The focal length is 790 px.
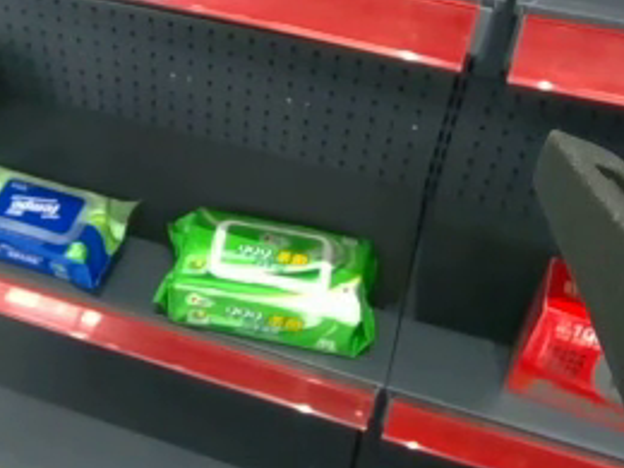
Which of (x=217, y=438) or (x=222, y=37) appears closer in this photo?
(x=222, y=37)

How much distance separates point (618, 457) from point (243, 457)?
0.47 metres

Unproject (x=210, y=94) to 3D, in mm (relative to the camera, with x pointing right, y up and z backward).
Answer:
(-114, 152, -844)

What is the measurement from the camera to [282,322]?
2.324 feet

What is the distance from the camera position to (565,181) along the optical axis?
13.4 cm

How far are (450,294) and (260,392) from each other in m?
0.21

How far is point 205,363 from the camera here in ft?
2.37

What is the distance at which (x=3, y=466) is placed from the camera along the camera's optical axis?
3.097ft

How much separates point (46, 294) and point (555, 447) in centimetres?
46.7

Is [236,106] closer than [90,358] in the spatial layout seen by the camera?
Yes

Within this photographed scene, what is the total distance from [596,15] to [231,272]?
1.217 ft

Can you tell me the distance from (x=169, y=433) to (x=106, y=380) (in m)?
0.12

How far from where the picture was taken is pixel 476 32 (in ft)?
1.50

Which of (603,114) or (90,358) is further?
(90,358)

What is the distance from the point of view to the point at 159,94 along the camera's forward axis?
2.814 feet

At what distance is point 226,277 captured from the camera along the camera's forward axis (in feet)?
2.29

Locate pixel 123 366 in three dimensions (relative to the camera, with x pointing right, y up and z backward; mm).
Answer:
(-265, -184, -1074)

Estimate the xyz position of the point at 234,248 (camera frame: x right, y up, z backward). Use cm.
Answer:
(-7.3, -1.3, -71.1)

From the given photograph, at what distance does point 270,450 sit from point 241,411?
6.4cm

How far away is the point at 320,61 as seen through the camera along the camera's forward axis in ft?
2.60

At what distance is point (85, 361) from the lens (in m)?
1.07
